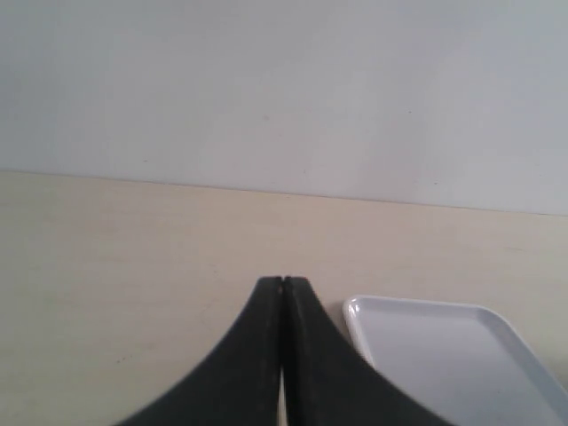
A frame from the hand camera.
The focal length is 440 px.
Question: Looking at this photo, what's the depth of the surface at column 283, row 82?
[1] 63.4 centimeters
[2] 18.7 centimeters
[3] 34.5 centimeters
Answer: 1

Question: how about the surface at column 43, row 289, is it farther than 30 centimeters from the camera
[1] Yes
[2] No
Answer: 1

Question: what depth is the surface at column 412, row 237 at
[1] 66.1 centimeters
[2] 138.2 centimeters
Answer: 1

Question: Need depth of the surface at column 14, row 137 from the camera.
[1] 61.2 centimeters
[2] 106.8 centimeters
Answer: 1

